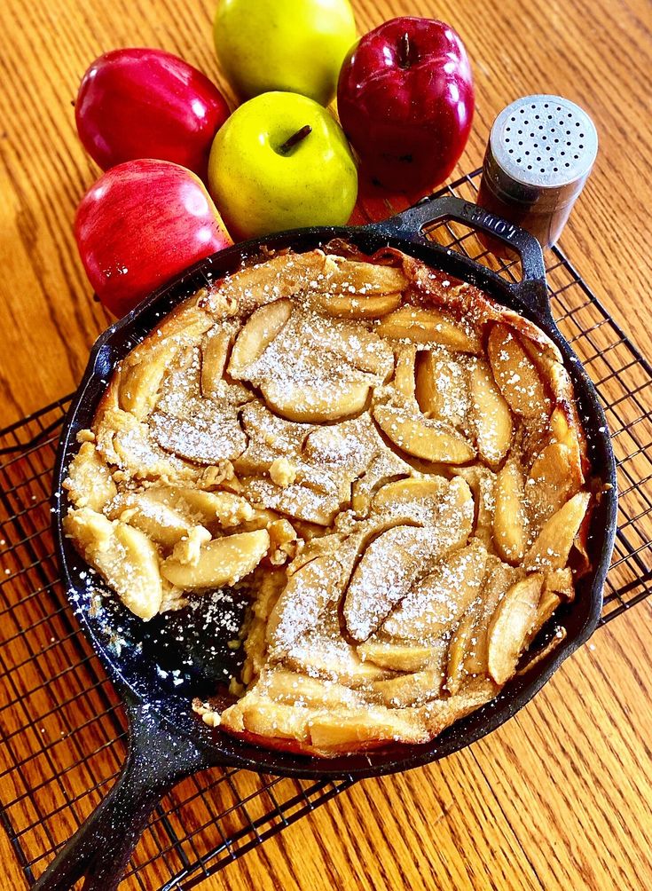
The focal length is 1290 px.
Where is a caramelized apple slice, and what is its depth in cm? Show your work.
Position in the image: (404, 560)
Endpoints: (346, 620), (468, 488)
Size in the image = sqrt((468 - 346)^2 + (620 - 488)^2) = 180 px
Real size ≈ 8.1 cm
Distance from the camera = focal length * real size / size in the image = 1290 * 8.1 / 180 = 58.0 cm
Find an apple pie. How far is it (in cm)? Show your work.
Position in the image: (342, 491)
Endpoints: (129, 356), (545, 619)
Size in the image = sqrt((545 - 129)^2 + (619 - 356)^2) = 492 px
Real size ≈ 22.5 cm
Distance from the camera = focal length * real size / size in the image = 1290 * 22.5 / 492 = 59.0 cm
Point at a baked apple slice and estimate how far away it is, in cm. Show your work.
Position in the image: (365, 728)
Endpoints: (310, 732), (423, 723)
Size in the image = sqrt((423 - 310)^2 + (732 - 723)^2) = 113 px
Real size ≈ 4.8 cm
Distance from the camera = focal length * real size / size in the image = 1290 * 4.8 / 113 = 54.8 cm
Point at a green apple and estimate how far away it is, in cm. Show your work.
Position in the image: (281, 168)
Endpoints: (208, 164), (357, 171)
Size in the image = sqrt((357 - 208)^2 + (171 - 164)^2) = 149 px
Real size ≈ 7.4 cm
Distance from the camera = focal length * real size / size in the image = 1290 * 7.4 / 149 = 64.1 cm
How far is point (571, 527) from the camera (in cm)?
57.1
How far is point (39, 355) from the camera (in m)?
0.68
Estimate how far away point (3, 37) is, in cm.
74.1
